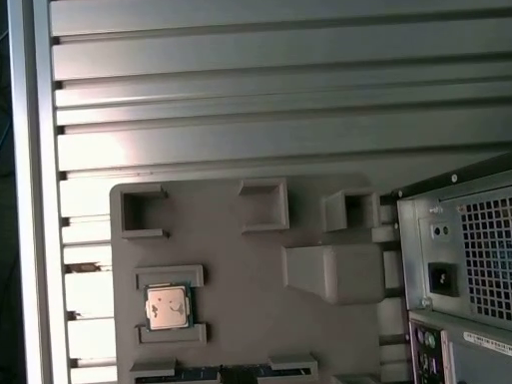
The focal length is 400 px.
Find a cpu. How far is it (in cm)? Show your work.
Position in the image: (167, 307)
Opposite edges: (167, 285), (169, 330)
Span in the image = √((169 - 167)² + (330 - 285)²) = 45 px
Actual span ≈ 3.6 cm
Depth = focal length · actual span / span in the image = 400 · 3.6 / 45 = 32.0 cm
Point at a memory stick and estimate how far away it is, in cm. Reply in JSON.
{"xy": [195, 368], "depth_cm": 32.3}
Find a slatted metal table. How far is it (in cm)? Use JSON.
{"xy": [240, 88], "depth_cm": 34.2}
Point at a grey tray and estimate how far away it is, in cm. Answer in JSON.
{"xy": [230, 239], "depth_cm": 32.9}
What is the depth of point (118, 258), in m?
0.329
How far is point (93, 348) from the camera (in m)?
0.332
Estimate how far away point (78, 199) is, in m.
0.337
